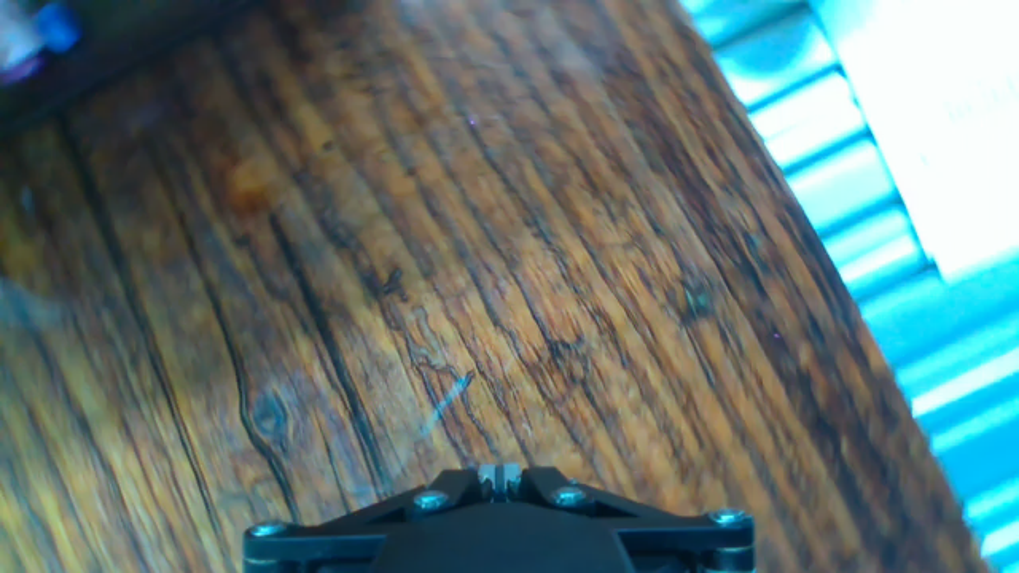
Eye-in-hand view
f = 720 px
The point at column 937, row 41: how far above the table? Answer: 0.0 cm.
